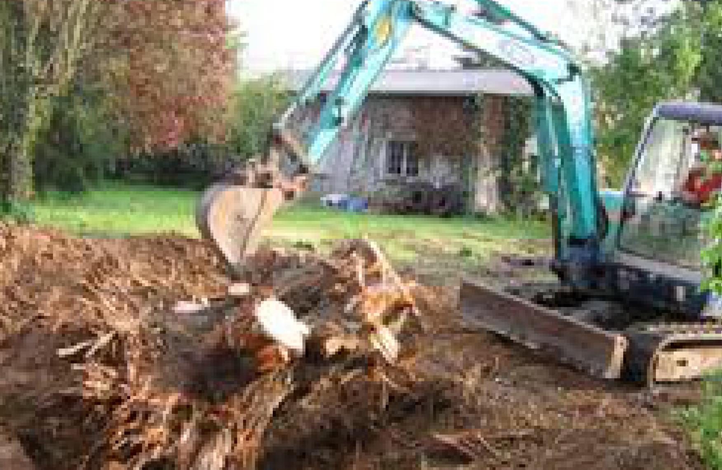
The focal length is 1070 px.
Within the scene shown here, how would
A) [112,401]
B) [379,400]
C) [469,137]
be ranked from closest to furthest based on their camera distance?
[112,401] → [379,400] → [469,137]

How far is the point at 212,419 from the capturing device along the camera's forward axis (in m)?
4.90

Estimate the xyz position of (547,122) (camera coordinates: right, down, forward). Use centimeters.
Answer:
(181, -109, 1034)

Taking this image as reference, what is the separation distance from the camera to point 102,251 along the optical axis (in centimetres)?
1095

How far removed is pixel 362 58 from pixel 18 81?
836 cm

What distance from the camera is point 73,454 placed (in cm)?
462

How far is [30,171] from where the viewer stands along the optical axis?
16701mm

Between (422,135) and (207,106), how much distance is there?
848 centimetres

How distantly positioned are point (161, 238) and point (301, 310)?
710 centimetres

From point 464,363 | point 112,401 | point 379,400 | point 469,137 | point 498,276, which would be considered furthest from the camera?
point 469,137

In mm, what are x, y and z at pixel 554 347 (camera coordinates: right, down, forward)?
(1605, 936, 8860)

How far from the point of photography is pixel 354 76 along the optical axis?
30.1 feet

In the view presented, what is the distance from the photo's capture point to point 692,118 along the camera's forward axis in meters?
9.02

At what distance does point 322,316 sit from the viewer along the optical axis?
530 centimetres

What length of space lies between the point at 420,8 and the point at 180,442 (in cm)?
563

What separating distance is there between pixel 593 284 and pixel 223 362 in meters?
5.97

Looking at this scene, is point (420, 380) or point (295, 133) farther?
point (295, 133)

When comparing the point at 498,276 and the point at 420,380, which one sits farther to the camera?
the point at 498,276

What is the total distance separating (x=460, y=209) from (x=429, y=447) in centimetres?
1922

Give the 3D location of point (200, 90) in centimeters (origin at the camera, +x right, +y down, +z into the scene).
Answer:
(-286, -256, 1886)

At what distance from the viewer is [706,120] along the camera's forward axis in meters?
8.90

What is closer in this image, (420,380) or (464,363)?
(420,380)

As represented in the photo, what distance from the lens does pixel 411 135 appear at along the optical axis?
27.1 meters
